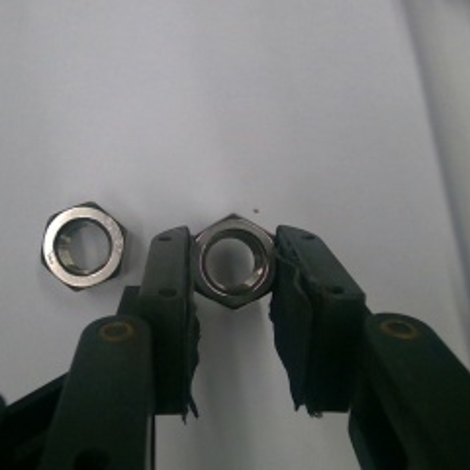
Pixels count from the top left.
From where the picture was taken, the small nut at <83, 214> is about 11 cm away.
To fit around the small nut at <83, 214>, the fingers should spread 2 cm.
